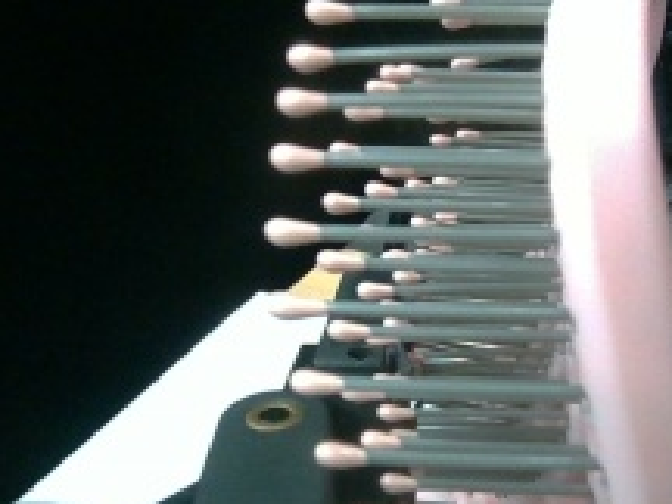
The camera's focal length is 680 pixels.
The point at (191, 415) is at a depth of 552 mm.
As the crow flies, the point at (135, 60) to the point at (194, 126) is 147 mm.
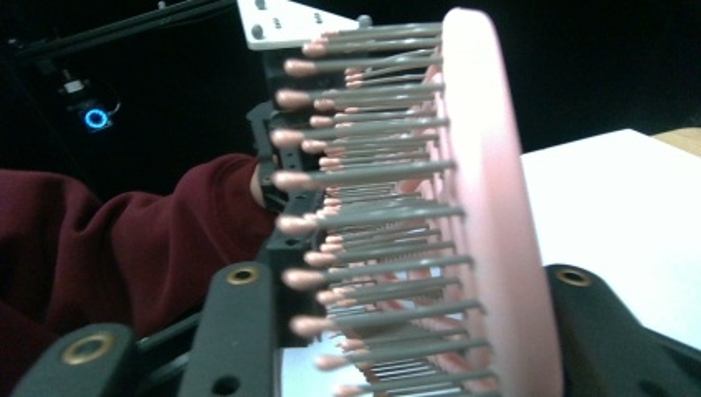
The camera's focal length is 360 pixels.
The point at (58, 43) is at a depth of 898 mm.
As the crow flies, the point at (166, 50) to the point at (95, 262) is 816 mm.
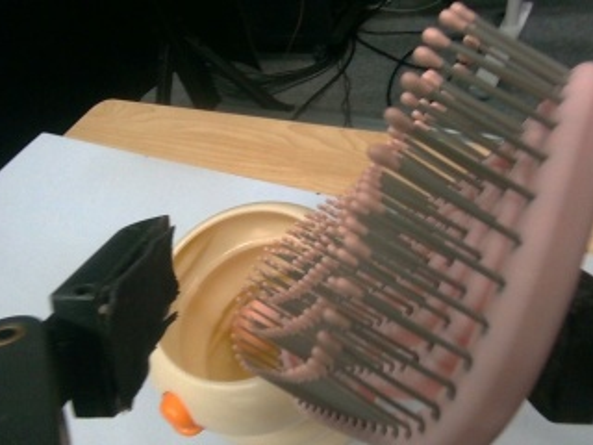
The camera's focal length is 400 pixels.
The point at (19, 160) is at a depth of 462 mm.
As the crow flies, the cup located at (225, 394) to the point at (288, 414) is 24 mm.
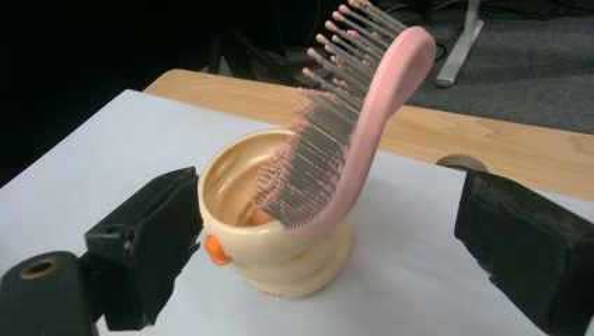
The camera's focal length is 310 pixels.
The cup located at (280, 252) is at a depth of 177 mm.
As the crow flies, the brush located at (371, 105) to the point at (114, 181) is 396 mm.
